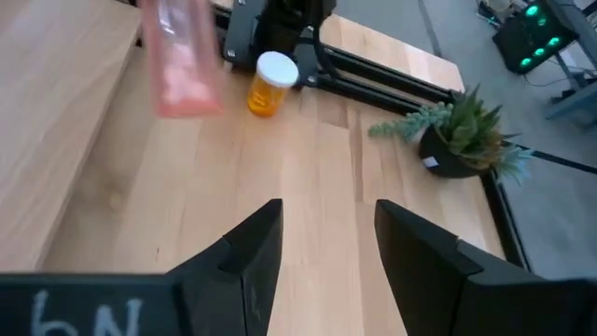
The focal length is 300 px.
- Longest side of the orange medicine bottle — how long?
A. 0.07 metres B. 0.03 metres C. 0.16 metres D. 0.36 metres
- A. 0.07 metres
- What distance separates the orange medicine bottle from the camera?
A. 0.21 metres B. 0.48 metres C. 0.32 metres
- C. 0.32 metres
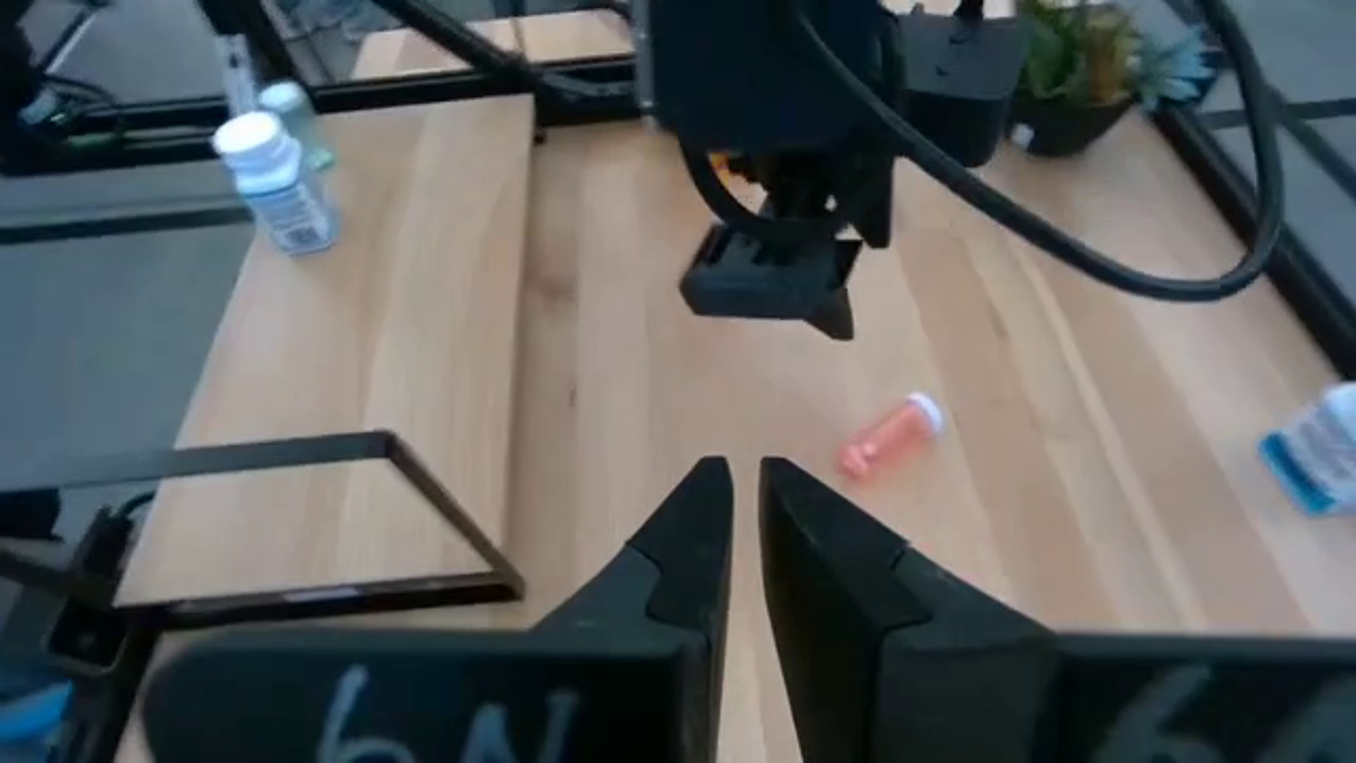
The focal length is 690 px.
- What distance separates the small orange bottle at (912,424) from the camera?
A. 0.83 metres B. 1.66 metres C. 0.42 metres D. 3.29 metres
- C. 0.42 metres
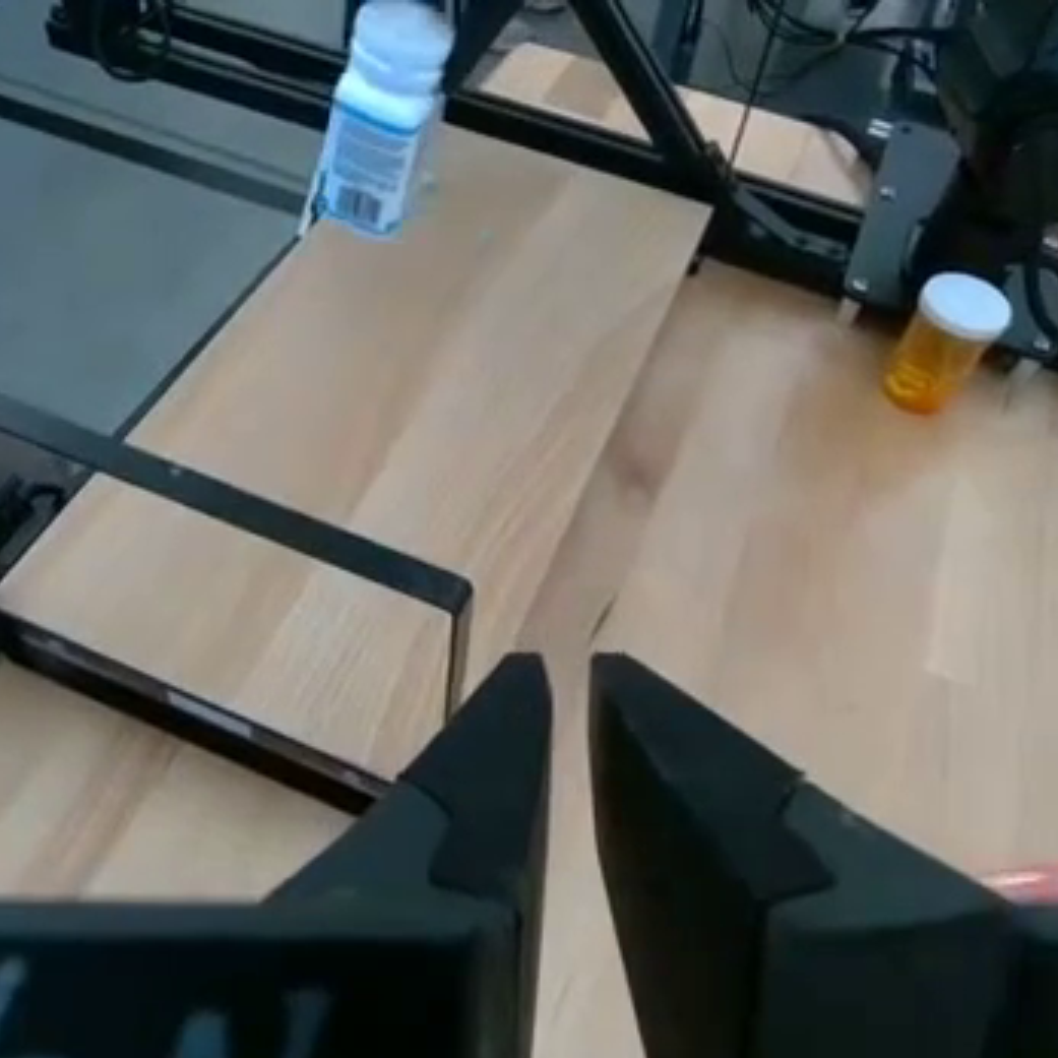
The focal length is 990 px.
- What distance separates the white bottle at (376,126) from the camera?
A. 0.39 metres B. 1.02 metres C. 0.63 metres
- A. 0.39 metres
